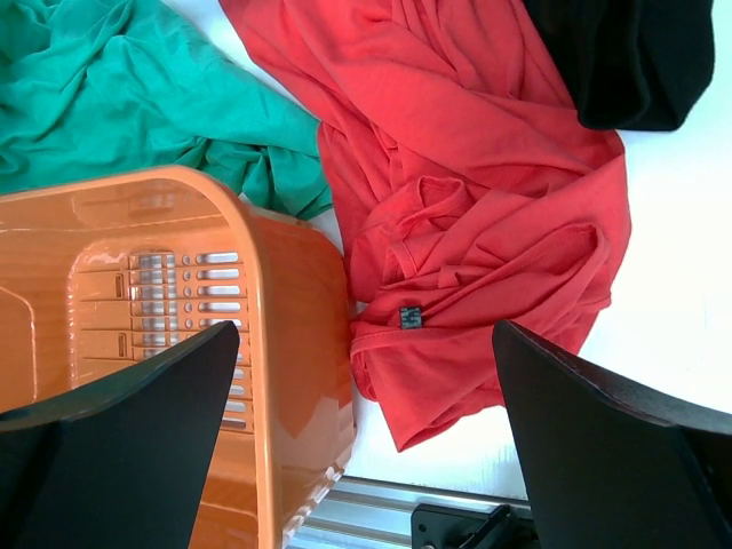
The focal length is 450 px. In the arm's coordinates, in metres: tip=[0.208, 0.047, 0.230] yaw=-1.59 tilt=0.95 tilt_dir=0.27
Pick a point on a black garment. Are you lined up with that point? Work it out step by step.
Black garment: at (634, 60)
Spot straight below the gripper: (456, 308)
Gap right in the image ≈ 0.108 m
Gap up in the image ≈ 0.155 m
Image right, in the arm's axes = (cos(yaw), sin(yaw)) = (cos(-1.59), sin(-1.59)) = (-0.019, -1.000)
Image up, in the arm's axes = (-sin(yaw), cos(yaw)) = (1.000, -0.019)
Move = gap right · image right + gap up · image up = 0.108 · (-0.019, -1.000) + 0.155 · (1.000, -0.019) = (0.153, -0.111) m
Target = tip + move = (0.208, 0.047) + (0.153, -0.111) = (0.361, -0.064) m
Distance to move = √(0.153² + (-0.111)²) = 0.189 m
Lined up (within 0.02 m)? 0.189 ≥ 0.02, so no
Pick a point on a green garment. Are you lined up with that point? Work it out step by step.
Green garment: at (116, 88)
Spot straight below the gripper: (456, 308)
Gap right in the image ≈ -0.329 m
Gap up in the image ≈ 0.207 m
Image right, in the arm's axes = (cos(yaw), sin(yaw)) = (cos(-1.59), sin(-1.59)) = (-0.019, -1.000)
Image up, in the arm's axes = (-sin(yaw), cos(yaw)) = (1.000, -0.019)
Move = gap right · image right + gap up · image up = -0.329 · (-0.019, -1.000) + 0.207 · (1.000, -0.019) = (0.213, 0.325) m
Target = tip + move = (0.208, 0.047) + (0.213, 0.325) = (0.421, 0.372) m
Distance to move = √(0.213² + 0.325²) = 0.389 m
Lined up (within 0.02 m)? 0.389 ≥ 0.02, so no
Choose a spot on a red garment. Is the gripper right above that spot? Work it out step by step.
Red garment: at (482, 205)
Spot straight below the gripper: (456, 308)
Gap right in the image ≈ 0.016 m
Gap up in the image ≈ 0.069 m
Image right, in the arm's axes = (cos(yaw), sin(yaw)) = (cos(-1.59), sin(-1.59)) = (-0.019, -1.000)
Image up, in the arm's axes = (-sin(yaw), cos(yaw)) = (1.000, -0.019)
Move = gap right · image right + gap up · image up = 0.016 · (-0.019, -1.000) + 0.069 · (1.000, -0.019) = (0.069, -0.017) m
Target = tip + move = (0.208, 0.047) + (0.069, -0.017) = (0.277, 0.030) m
Distance to move = √(0.069² + (-0.017)²) = 0.071 m
Lined up (within 0.02 m)? 0.071 ≥ 0.02, so no
